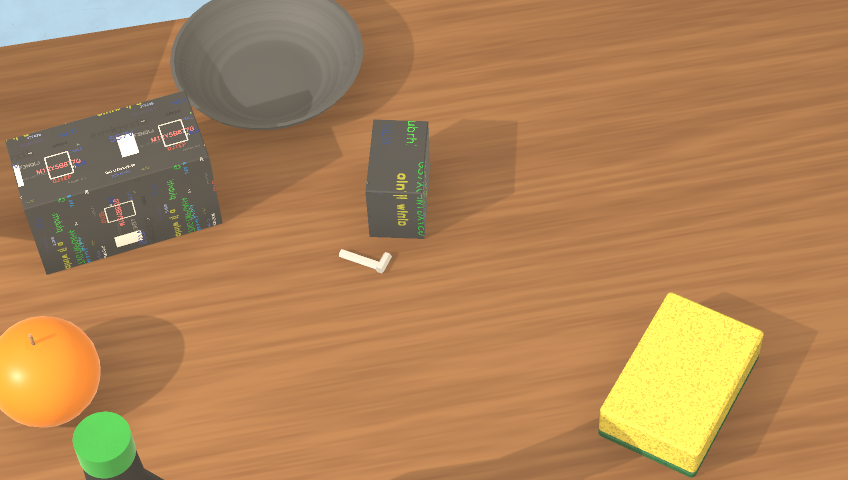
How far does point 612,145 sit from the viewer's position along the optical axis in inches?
52.08

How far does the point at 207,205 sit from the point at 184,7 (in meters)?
1.399

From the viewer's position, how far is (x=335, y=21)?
1.372 metres

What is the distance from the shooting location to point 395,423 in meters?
1.189

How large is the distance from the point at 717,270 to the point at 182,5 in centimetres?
152.0

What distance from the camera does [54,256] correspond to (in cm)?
125.5

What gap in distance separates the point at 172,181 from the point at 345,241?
13.2cm

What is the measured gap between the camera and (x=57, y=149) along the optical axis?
1.235 metres

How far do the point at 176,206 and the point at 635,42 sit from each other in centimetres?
38.1

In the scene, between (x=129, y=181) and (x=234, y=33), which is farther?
(x=234, y=33)

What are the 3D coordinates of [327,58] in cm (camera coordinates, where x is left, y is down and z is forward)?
(7.4, -13.9, 137.1)

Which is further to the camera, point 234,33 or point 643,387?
point 234,33

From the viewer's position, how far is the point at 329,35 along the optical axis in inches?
54.17

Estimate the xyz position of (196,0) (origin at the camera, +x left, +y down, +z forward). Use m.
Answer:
(0.333, -0.351, 2.625)

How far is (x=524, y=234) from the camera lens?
1277 mm

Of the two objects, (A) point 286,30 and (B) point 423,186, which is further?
(A) point 286,30

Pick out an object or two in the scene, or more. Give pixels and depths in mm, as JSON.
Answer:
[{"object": "bowl", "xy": [266, 60], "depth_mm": 1377}]

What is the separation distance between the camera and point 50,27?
2.602 meters
